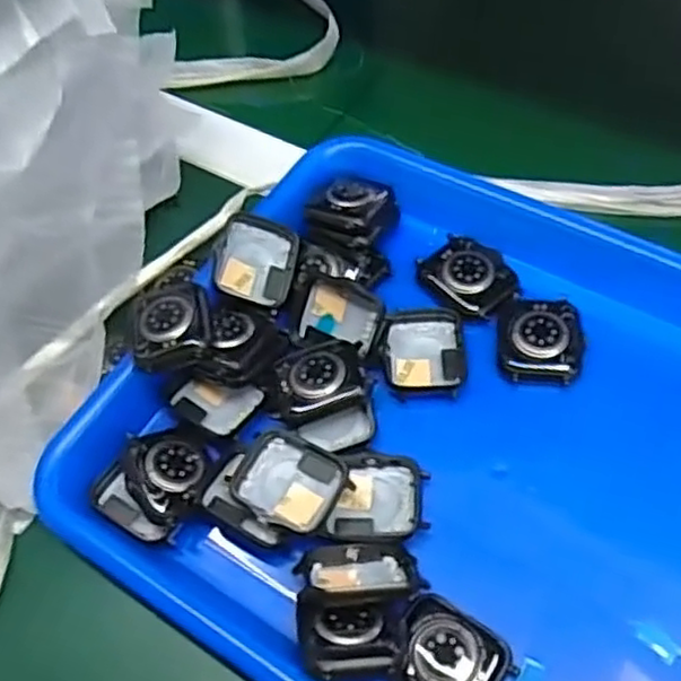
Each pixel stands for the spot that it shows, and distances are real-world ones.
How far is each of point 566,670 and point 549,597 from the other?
0.090ft

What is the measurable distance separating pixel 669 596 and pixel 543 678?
62 millimetres

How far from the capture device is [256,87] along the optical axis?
0.48m

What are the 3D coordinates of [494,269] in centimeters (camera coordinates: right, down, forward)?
(7.4, -3.4, 37.6)

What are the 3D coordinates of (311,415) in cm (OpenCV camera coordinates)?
(-1.3, 3.3, 33.5)

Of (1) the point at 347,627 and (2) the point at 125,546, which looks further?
(2) the point at 125,546

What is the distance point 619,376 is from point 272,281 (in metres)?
0.17

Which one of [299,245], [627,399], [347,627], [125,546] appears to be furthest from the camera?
[299,245]

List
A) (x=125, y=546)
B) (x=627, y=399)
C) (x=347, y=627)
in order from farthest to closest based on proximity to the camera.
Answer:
1. (x=627, y=399)
2. (x=125, y=546)
3. (x=347, y=627)

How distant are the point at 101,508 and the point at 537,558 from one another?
18.4 cm

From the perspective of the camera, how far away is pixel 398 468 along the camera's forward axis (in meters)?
0.33

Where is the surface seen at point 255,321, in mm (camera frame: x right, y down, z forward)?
(-39, -8, 355)

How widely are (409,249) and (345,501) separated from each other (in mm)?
140

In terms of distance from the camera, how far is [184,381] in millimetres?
359

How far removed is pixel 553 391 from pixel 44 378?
239 mm

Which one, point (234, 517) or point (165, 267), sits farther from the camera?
point (165, 267)

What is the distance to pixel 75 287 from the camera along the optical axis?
0.40 m

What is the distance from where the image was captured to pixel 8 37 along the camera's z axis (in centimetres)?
27.9

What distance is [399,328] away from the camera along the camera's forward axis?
1.200 ft

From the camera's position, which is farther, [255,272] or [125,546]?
[255,272]

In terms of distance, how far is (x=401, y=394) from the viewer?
34.7 cm

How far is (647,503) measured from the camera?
0.32 m

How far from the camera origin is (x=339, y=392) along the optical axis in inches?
13.16
